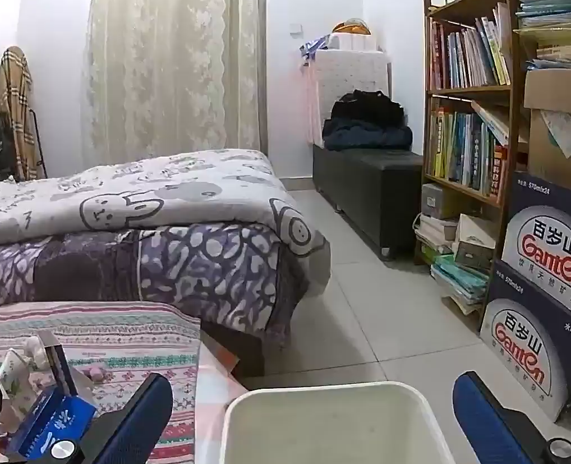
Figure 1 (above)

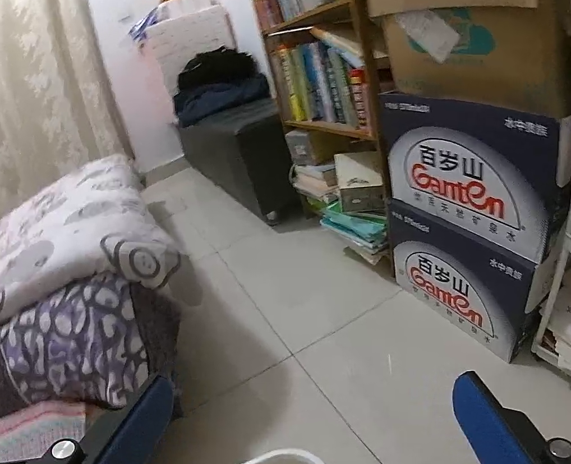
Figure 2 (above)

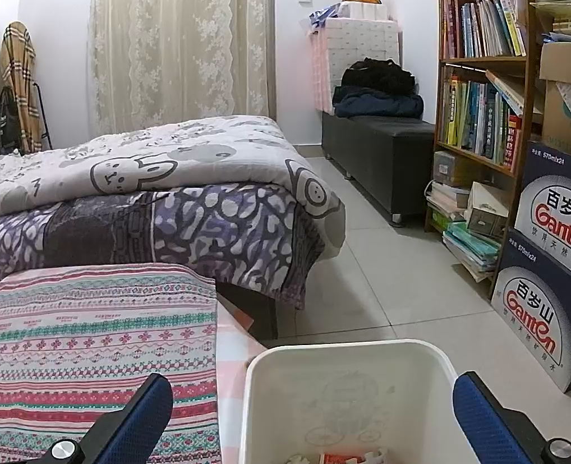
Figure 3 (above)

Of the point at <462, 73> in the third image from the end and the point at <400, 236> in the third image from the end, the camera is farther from the point at <400, 236> in the third image from the end.
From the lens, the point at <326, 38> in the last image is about 190.3 cm away.
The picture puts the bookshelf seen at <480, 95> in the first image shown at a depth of 84.2 cm.
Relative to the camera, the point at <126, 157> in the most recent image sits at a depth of 73.3 cm.
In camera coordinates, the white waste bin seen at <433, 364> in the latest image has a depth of 35.5 cm.
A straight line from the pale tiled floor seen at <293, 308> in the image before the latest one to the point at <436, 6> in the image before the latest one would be 74.5 cm long.
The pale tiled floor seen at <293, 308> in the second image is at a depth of 87.3 cm.
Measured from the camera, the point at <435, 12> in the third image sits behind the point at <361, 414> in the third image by 102.6 cm.
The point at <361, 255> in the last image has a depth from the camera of 116.1 cm.
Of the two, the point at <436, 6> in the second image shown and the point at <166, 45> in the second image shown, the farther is the point at <166, 45> in the second image shown.
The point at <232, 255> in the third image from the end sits 63.3 cm from the camera.
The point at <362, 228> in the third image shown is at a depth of 136.3 cm.
